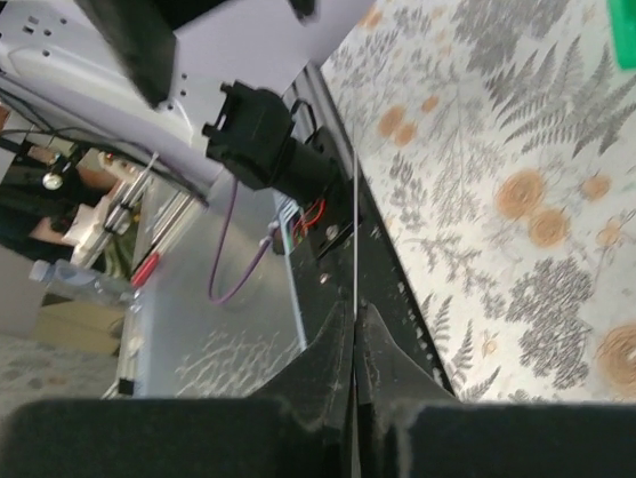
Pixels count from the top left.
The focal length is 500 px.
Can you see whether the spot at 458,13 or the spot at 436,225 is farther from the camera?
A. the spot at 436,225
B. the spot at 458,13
B
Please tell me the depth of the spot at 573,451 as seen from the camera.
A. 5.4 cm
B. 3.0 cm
B
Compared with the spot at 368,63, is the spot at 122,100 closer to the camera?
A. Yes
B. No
A
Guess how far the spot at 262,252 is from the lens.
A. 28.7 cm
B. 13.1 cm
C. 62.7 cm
C
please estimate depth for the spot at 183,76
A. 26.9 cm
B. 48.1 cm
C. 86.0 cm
B
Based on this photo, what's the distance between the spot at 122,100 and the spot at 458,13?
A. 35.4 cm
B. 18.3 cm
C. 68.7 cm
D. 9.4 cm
A
